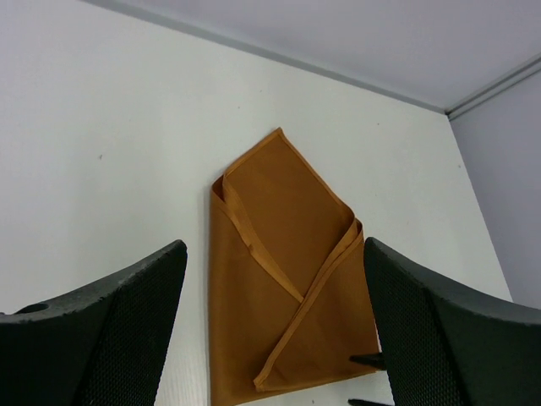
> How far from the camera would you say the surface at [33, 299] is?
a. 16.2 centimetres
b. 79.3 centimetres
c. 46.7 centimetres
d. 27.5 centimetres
d
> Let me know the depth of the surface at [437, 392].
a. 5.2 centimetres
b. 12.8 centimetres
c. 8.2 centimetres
c
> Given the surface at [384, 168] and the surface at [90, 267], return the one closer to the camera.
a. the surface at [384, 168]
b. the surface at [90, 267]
b
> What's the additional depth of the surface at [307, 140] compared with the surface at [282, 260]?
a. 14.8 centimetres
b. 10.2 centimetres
b
